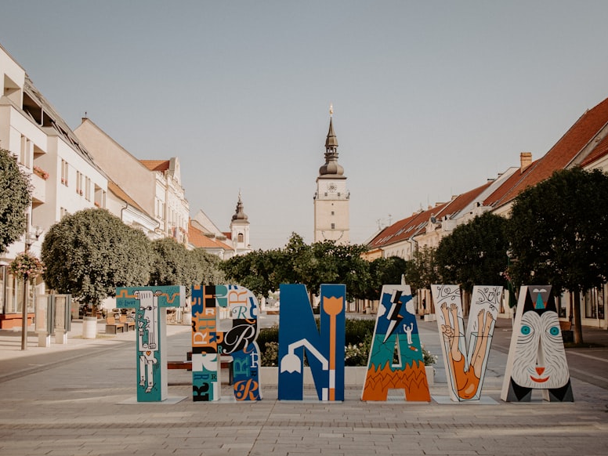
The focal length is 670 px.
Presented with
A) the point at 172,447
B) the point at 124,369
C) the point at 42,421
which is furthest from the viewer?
the point at 124,369

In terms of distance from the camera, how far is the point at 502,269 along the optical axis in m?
41.3

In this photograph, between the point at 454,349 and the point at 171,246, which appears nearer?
the point at 454,349

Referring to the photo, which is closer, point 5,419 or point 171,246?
point 5,419

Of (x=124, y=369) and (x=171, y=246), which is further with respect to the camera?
(x=171, y=246)

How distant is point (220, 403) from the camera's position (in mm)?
11793

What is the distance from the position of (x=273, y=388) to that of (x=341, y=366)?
253 cm

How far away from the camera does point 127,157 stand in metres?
66.2

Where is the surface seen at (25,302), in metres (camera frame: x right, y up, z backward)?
(-9.63, -2.56, -23.21)

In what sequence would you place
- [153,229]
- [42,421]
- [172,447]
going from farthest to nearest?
[153,229] > [42,421] > [172,447]

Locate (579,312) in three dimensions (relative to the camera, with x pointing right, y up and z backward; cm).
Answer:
(988, -302, -2410)

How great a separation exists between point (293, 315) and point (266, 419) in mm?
2135

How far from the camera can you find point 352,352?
48.7ft

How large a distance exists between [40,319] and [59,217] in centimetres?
1326

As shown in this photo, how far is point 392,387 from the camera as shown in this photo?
1194cm

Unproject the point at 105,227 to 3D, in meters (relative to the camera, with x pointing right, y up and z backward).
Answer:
(-9.14, 0.01, -30.94)

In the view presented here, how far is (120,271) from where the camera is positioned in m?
31.0

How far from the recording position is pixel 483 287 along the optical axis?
39.3ft

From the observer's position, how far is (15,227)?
683 inches

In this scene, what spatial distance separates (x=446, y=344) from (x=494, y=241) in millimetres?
31778

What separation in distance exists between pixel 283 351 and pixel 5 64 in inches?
1075

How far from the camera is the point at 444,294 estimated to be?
12076mm

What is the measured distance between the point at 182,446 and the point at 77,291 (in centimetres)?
2378
